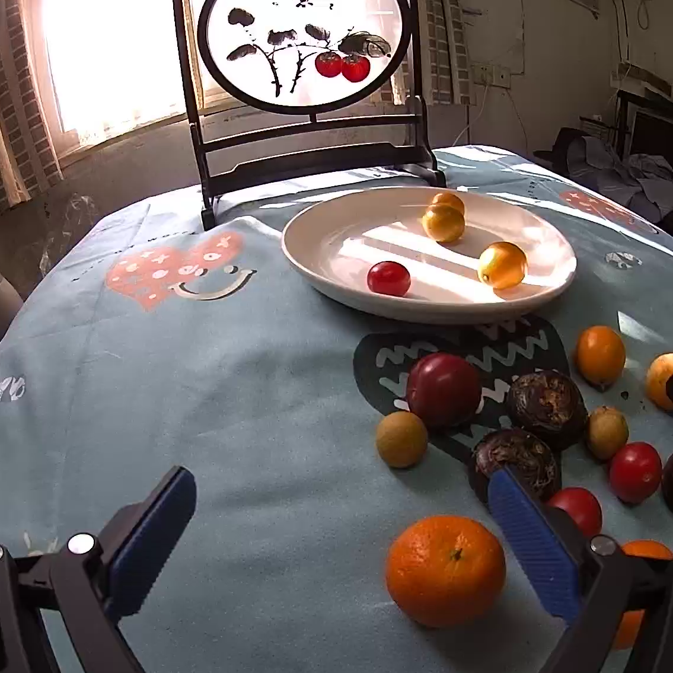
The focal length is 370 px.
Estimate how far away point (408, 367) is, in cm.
21.9
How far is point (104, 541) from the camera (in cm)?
6.6
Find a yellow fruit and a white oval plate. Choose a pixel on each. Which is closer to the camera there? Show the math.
Yellow fruit: pixel (401, 433), depth ≈ 16.2 cm
White oval plate: pixel (339, 238), depth ≈ 34.2 cm
Compare the depths: 16.2 < 34.2
Closer: yellow fruit
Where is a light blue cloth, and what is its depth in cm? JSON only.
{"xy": [270, 631], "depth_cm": 11.5}
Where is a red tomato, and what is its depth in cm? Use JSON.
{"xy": [635, 465], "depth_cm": 12.4}
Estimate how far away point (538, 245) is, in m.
0.304
